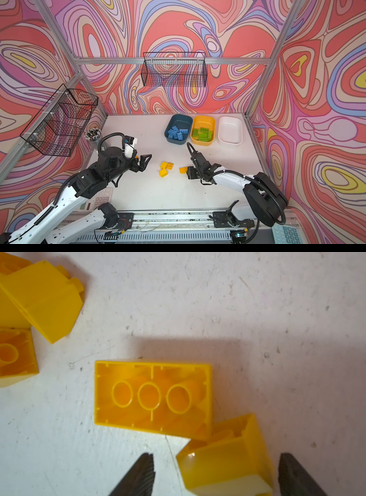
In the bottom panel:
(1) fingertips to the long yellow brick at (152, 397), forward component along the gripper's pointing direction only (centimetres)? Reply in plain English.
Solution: The gripper's remaining advance to be level with the long yellow brick at (152, 397) is 2.2 centimetres.
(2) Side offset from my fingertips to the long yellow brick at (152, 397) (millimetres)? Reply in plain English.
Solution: The arm's lateral step to align the jaws with the long yellow brick at (152, 397) is 28 millimetres to the left.
